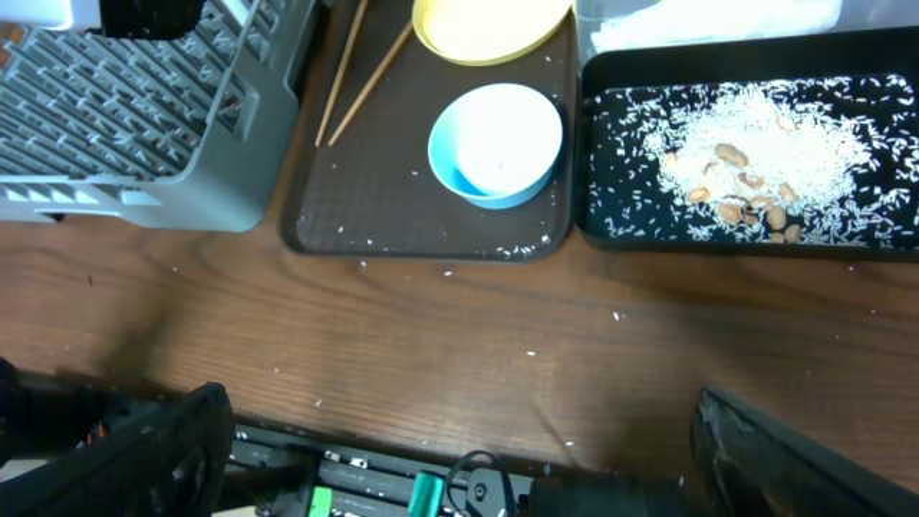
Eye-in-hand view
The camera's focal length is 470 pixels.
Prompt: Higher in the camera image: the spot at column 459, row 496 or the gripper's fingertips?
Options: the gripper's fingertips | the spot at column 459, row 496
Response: the gripper's fingertips

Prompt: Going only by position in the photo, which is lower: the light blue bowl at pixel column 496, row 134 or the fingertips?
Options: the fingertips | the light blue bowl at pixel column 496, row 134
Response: the fingertips

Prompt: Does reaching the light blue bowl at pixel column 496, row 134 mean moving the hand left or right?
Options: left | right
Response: right

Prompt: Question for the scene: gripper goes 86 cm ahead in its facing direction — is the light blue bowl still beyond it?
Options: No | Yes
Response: No

